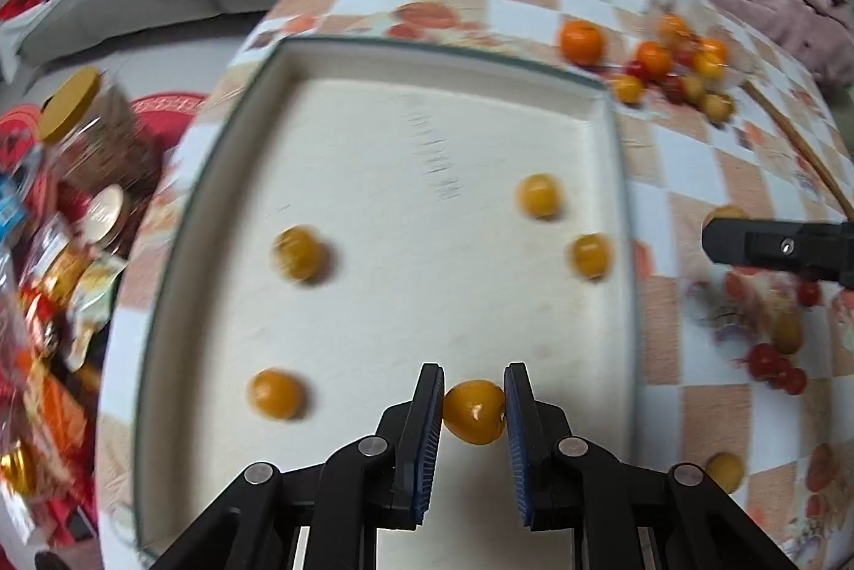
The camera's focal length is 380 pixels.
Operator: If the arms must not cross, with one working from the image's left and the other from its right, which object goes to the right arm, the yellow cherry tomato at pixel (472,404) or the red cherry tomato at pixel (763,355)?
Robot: The red cherry tomato
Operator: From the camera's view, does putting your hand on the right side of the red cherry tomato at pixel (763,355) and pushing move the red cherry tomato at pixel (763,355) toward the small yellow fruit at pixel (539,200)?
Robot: Yes
